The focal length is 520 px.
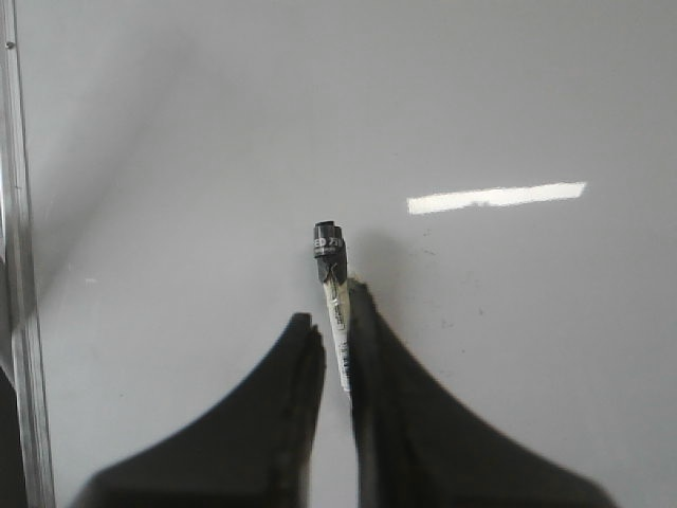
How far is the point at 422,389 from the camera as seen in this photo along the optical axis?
0.09 metres

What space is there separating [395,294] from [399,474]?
1.002 ft

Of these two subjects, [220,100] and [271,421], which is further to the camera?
[220,100]

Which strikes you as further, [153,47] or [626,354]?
[153,47]

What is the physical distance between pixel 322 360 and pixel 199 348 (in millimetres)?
296

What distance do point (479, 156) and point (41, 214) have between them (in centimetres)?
32.9

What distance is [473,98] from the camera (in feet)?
1.23

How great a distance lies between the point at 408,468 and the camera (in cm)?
6.7

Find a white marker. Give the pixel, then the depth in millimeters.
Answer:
[336,307], 348 millimeters

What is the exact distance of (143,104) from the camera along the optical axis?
392mm

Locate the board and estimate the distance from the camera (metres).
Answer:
(476,95), 0.373 metres

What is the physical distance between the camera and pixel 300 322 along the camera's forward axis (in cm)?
11.2

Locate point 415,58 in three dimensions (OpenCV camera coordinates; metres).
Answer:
(0.055, -0.125, 0.378)

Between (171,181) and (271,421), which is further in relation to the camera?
(171,181)

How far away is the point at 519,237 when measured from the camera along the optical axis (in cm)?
36.8

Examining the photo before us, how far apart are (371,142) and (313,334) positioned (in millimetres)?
286

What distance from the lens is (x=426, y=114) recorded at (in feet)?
1.23

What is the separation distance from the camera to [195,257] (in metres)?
0.39

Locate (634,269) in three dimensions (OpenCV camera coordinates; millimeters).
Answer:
(203, 27, 360)
